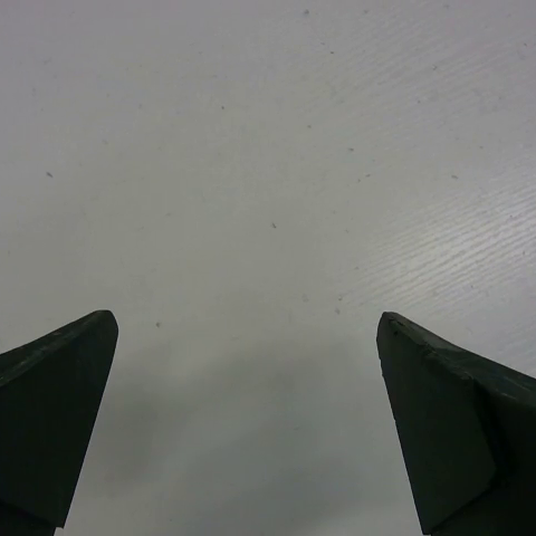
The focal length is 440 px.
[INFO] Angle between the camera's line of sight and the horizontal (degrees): 78
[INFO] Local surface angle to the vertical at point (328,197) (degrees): 90
